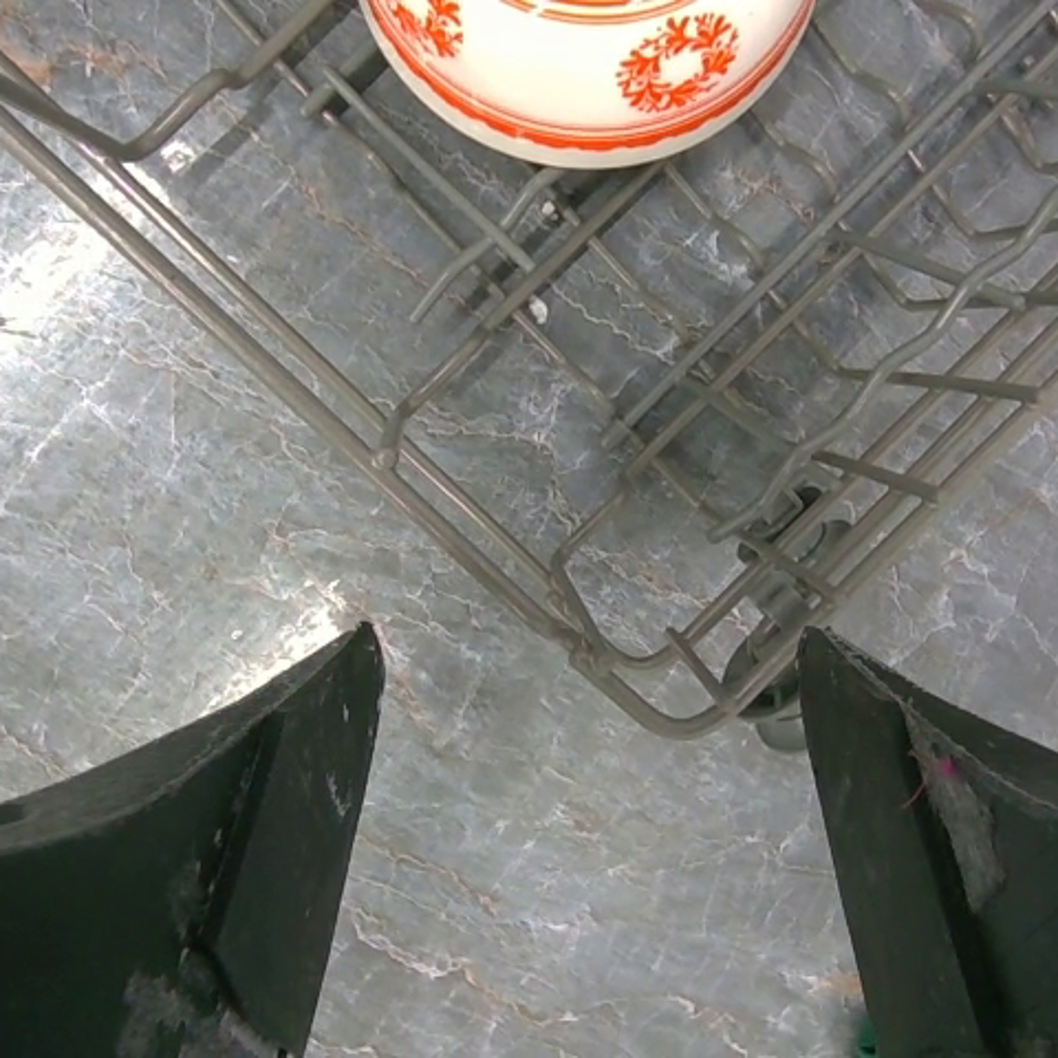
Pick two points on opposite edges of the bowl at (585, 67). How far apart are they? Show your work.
Physical size ~ 8.6 cm
Edges: (406, 84), (770, 84)
Size in pixels = 770 - 406 = 364 px
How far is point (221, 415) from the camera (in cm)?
23.3
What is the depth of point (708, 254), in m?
0.250
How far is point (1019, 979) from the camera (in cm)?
7.3
